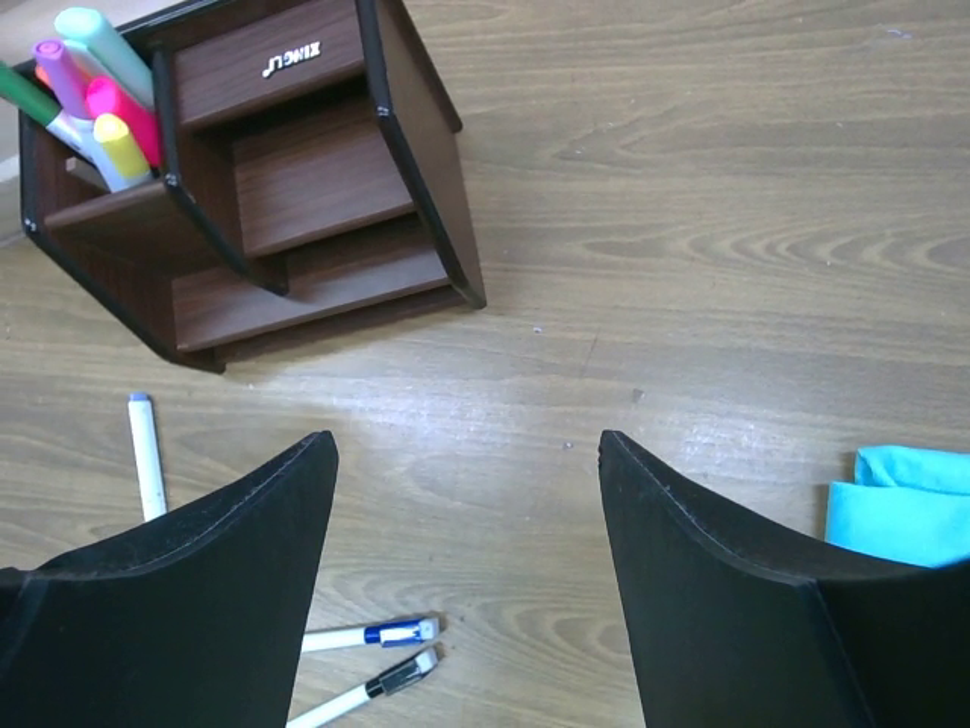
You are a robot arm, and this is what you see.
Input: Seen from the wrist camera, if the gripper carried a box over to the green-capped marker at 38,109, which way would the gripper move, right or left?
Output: Left
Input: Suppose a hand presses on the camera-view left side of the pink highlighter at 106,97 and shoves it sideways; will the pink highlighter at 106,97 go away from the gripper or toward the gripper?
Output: Toward the gripper
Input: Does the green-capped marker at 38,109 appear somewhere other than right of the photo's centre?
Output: Yes
